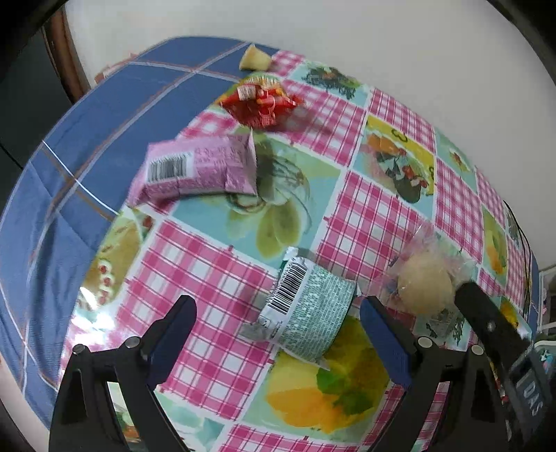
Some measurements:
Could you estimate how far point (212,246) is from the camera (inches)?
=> 6.3 inches.
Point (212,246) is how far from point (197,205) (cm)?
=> 3.8 centimetres.
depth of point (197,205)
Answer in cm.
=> 16.7 centimetres.
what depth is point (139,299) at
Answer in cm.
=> 13.7 centimetres.
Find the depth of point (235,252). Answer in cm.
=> 16.0 centimetres.
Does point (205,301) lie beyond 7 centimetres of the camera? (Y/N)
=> Y.
